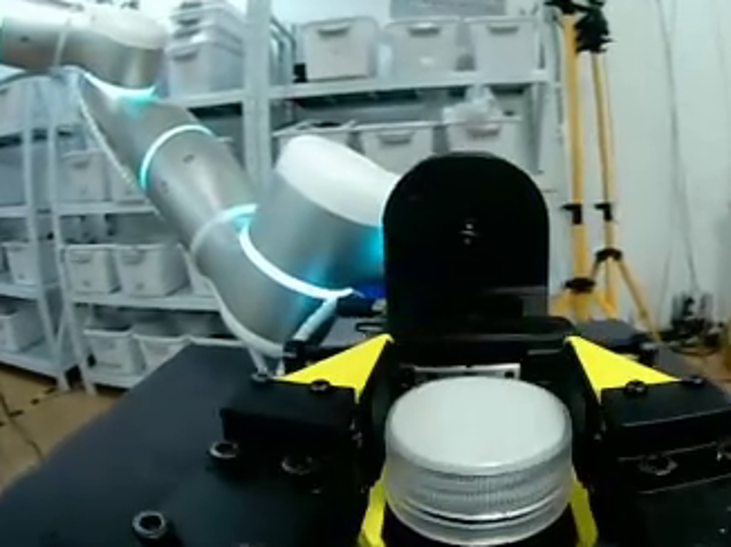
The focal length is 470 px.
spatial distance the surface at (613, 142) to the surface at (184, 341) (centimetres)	222
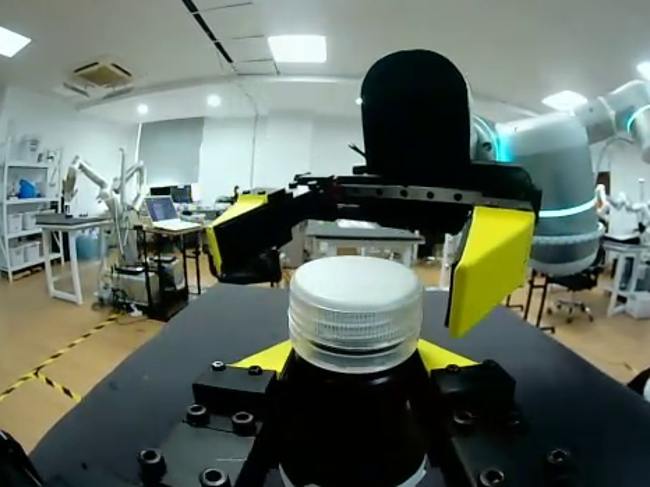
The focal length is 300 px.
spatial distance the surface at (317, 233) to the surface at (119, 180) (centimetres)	204
